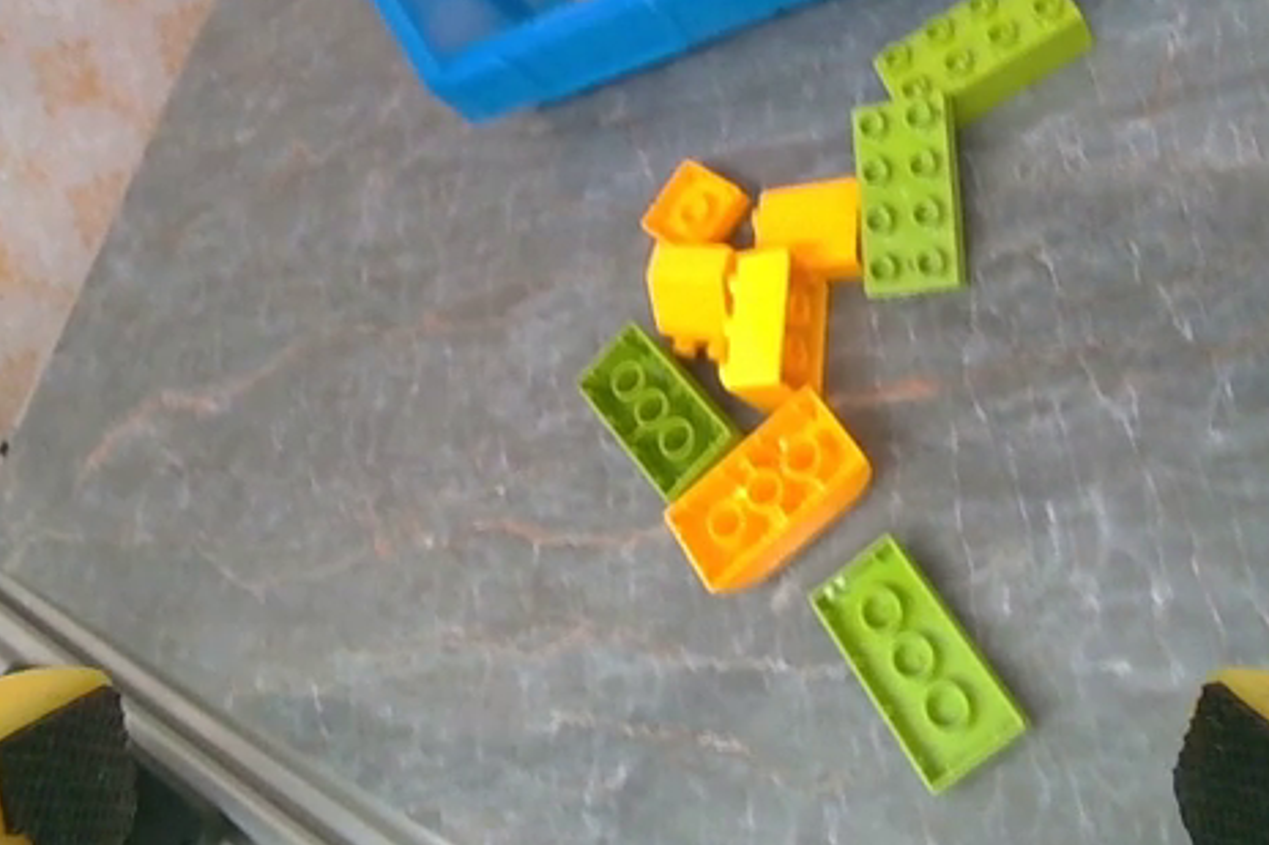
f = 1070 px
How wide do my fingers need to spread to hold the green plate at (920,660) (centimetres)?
around 3.2 cm
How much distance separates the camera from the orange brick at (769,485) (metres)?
around 0.337 m
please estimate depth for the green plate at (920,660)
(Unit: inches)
around 11.9 in
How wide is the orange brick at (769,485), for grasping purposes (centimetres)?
around 3.7 cm
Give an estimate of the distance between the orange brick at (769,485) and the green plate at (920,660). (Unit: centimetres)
around 6.9 cm
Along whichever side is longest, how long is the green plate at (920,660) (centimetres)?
around 6.5 cm
